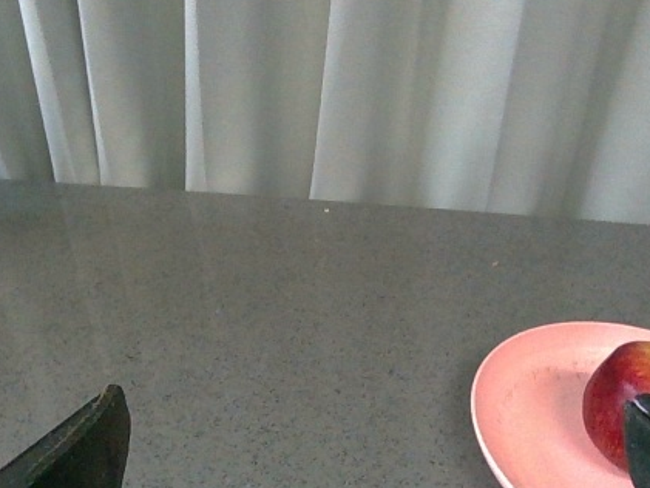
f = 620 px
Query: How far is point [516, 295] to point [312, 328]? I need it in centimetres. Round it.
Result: About 19 cm, straight-line.
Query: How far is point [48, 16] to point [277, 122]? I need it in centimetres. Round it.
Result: About 27 cm, straight-line.
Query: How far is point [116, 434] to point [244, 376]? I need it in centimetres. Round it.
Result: About 38 cm, straight-line.
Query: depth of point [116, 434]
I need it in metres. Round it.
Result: It's about 0.09 m away.
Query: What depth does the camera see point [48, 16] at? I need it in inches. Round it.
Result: The depth is 26 in.
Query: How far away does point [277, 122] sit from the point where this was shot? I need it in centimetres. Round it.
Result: Maybe 72 cm.
